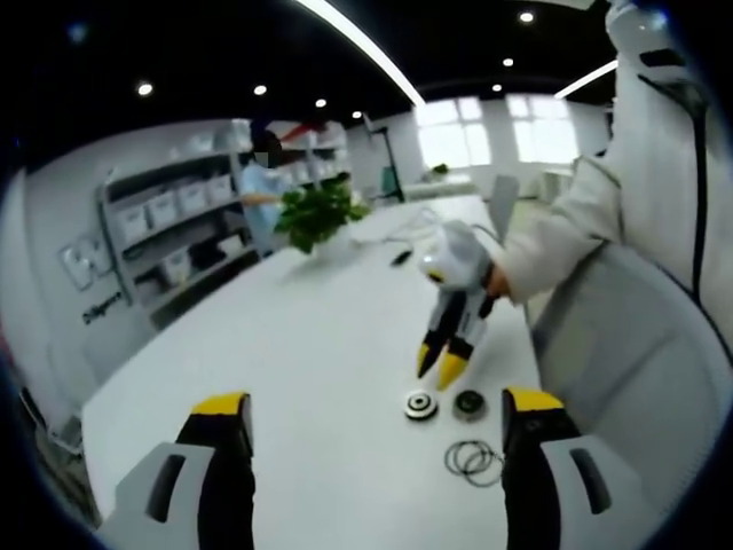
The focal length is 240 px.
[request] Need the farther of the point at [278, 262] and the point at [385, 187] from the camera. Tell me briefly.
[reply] The farther one is the point at [385, 187].
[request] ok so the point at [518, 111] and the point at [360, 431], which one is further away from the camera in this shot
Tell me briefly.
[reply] The point at [518, 111] is more distant.
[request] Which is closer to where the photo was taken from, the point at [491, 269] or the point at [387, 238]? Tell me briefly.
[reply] the point at [491, 269]
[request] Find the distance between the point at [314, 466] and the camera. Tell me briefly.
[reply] Depth: 9.0 in.
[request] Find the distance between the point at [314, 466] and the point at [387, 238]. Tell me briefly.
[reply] It's about 36.0 in.
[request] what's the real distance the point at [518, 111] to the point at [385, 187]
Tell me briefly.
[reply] 163.3 in or so.
